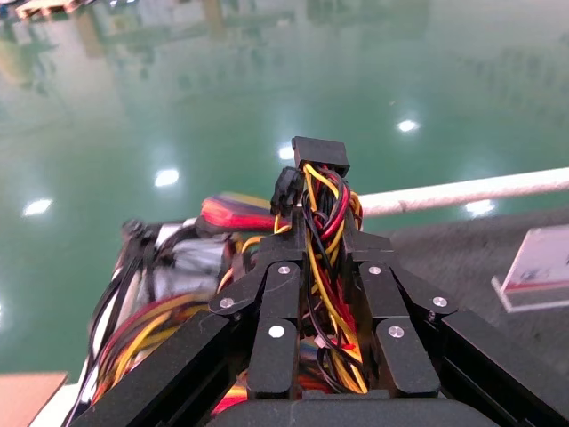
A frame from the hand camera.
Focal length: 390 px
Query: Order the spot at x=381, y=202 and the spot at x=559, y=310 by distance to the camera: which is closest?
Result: the spot at x=559, y=310
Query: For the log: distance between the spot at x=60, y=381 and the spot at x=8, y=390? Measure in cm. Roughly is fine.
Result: around 5 centimeters
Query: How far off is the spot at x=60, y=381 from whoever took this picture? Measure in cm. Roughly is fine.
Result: around 40 centimeters
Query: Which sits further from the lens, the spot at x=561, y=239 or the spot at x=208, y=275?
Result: the spot at x=561, y=239
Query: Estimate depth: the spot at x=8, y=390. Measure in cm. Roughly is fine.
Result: around 39 centimeters
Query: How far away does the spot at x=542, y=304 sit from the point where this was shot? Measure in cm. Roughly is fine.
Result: around 42 centimeters
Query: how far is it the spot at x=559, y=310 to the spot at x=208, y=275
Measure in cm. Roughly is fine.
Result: around 38 centimeters
